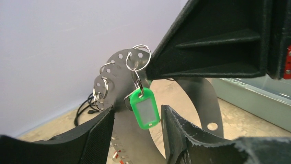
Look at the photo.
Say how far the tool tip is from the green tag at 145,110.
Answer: I estimate 2.4 cm.
